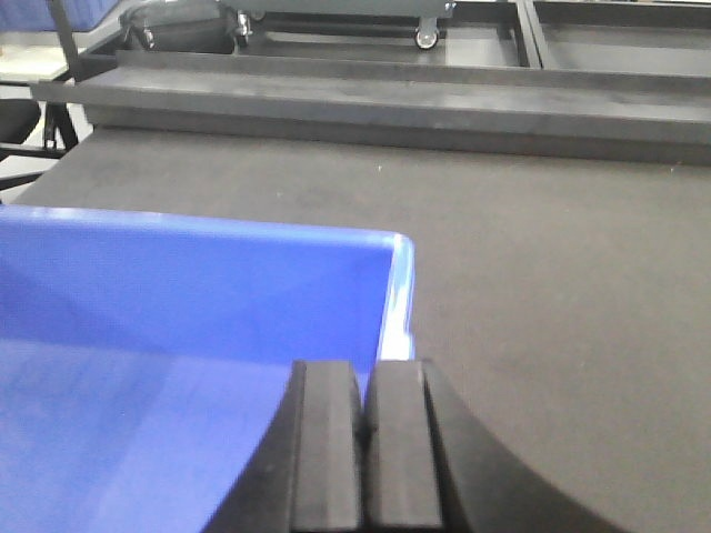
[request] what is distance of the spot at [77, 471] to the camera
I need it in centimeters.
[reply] 47.7
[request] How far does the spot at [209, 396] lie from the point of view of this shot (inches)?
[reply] 21.2
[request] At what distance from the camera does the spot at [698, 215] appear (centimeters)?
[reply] 78.9
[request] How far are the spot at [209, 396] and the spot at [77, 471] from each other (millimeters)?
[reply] 124
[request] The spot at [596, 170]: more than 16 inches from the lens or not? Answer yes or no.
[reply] Yes.
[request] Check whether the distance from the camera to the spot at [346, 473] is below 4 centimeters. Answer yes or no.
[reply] No.
